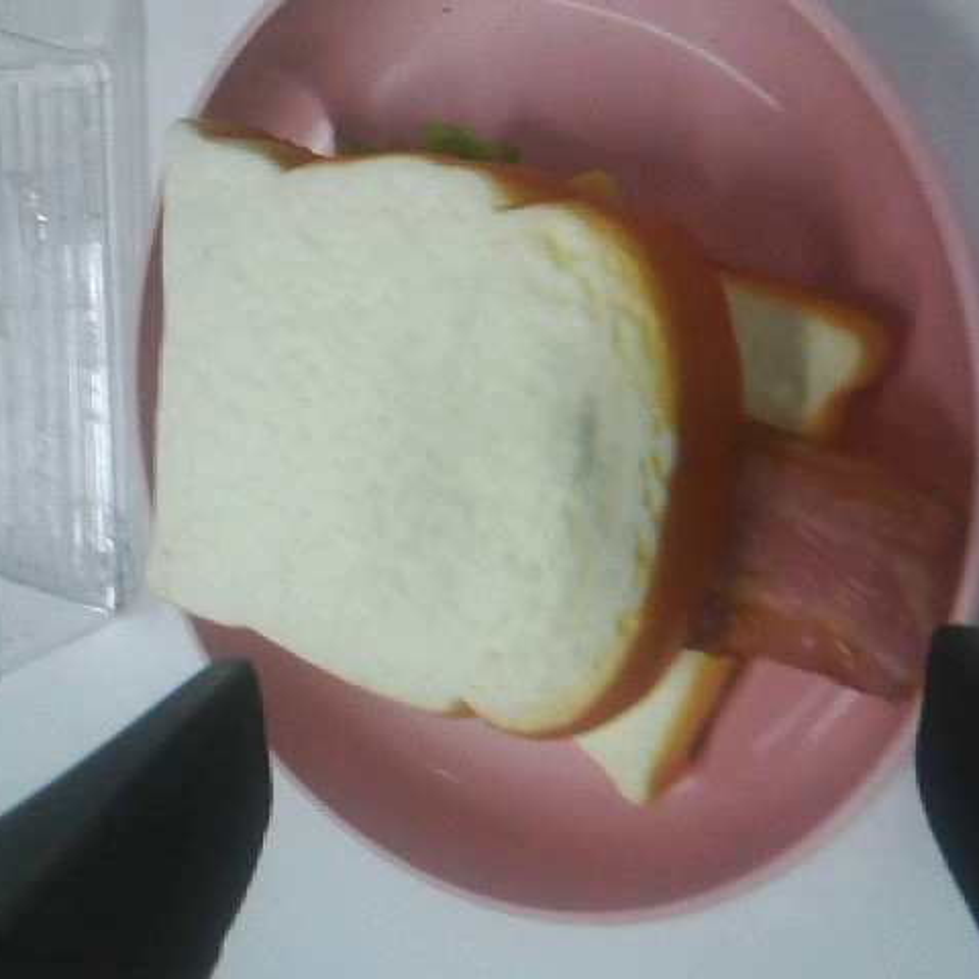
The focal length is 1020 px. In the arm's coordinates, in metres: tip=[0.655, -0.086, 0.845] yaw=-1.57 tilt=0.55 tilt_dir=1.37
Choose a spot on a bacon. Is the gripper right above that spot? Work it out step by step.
Bacon: pixel (839, 572)
Spot straight below the gripper: (768, 545)
Error right in the picture: about 0.012 m
Error up in the picture: about -0.003 m
Picture right, in the arm's axes = (cos(yaw), sin(yaw)) = (cos(-1.57), sin(-1.57)) = (0.001, -1.000)
Picture up, in the arm's axes = (-sin(yaw), cos(yaw)) = (1.000, 0.001)
Move = error right * picture right + error up * picture up = 0.012 * (0.001, -1.000) + (-0.003) * (1.000, 0.001) = (-0.003, -0.012) m
New position = tip + move = (0.655, -0.086) + (-0.003, -0.012) = (0.652, -0.098) m
Distance to move = sqrt((-0.003)^2 + (-0.012)^2) = 0.012 m
Lined up (within 0.02 m)? 0.012 < 0.02, so yes
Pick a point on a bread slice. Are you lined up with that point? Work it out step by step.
Bread slice: pixel (447, 406)
Spot straight below the gripper: (768, 545)
Error right in the picture: about -0.051 m
Error up in the picture: about 0.023 m
Picture right, in the arm's axes = (cos(yaw), sin(yaw)) = (cos(-1.57), sin(-1.57)) = (0.001, -1.000)
Picture up, in the arm's axes = (-sin(yaw), cos(yaw)) = (1.000, 0.001)
Move = error right * picture right + error up * picture up = -0.051 * (0.001, -1.000) + 0.023 * (1.000, 0.001) = (0.023, 0.051) m
New position = tip + move = (0.655, -0.086) + (0.023, 0.051) = (0.678, -0.035) m
Distance to move = sqrt(0.023^2 + 0.051^2) = 0.056 m
Lined up (within 0.02 m)? 0.056 >= 0.02, so no
